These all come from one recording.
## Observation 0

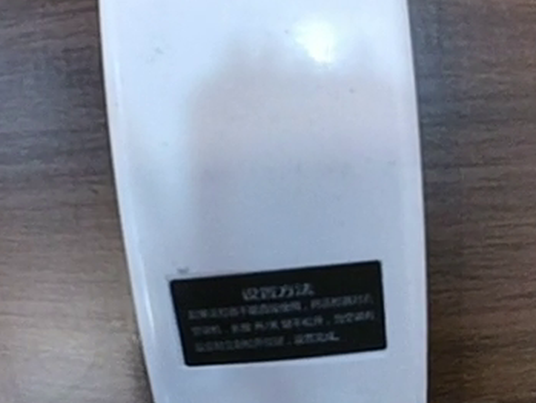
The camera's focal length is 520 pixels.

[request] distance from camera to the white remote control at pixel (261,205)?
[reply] ~8.5 centimetres.
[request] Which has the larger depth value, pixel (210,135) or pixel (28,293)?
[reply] Pixel (28,293).
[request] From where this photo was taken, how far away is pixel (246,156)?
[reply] ~8.4 centimetres.
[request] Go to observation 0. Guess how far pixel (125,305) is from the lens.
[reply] ~10.9 centimetres.
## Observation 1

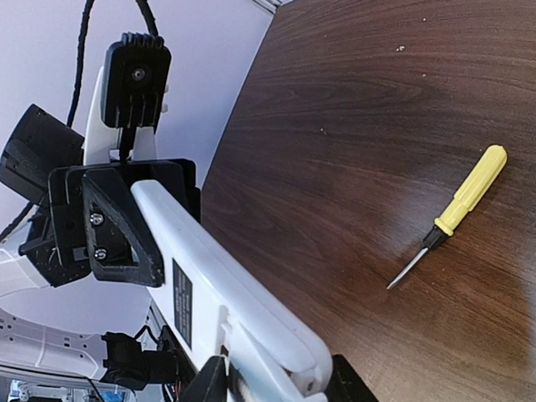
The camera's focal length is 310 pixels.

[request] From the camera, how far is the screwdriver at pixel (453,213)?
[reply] ~20.5 centimetres.
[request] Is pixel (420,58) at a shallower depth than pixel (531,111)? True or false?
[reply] False.
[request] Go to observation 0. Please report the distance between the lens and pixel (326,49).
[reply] ~8.1 centimetres.
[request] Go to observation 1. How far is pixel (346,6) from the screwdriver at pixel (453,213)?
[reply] ~36.3 centimetres.
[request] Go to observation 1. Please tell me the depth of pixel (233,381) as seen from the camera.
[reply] ~8.2 centimetres.
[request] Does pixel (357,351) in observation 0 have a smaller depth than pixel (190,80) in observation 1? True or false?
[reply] True.
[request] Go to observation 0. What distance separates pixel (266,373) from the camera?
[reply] ~9.0 centimetres.
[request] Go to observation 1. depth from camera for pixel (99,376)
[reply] ~37.3 centimetres.
